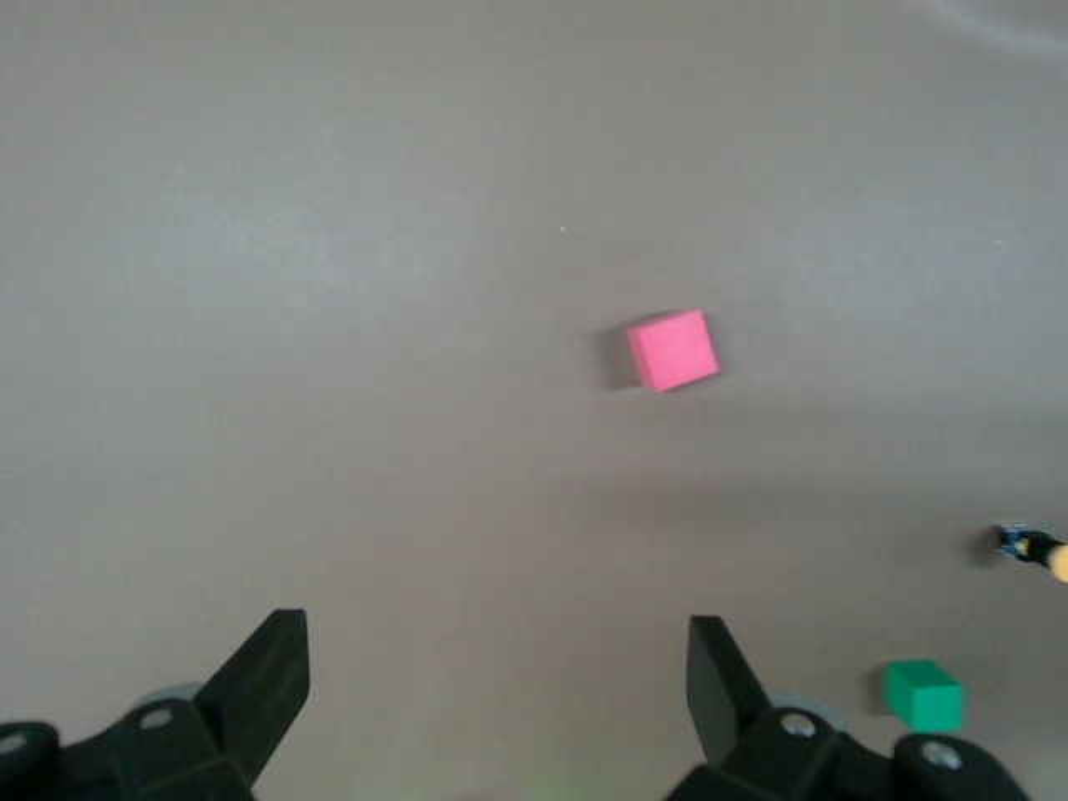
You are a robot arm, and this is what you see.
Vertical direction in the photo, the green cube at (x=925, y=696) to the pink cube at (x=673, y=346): up.
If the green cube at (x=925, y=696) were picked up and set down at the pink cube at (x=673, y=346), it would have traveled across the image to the left.
